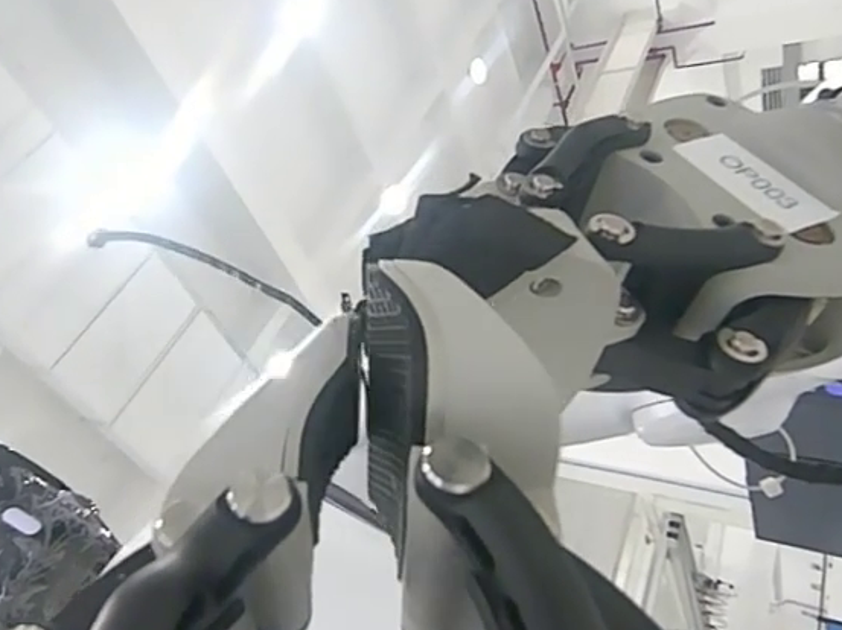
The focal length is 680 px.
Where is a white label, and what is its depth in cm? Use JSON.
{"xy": [727, 162], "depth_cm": 16.7}
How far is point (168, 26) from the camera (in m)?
4.92
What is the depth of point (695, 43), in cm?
699.0
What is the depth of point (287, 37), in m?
5.53
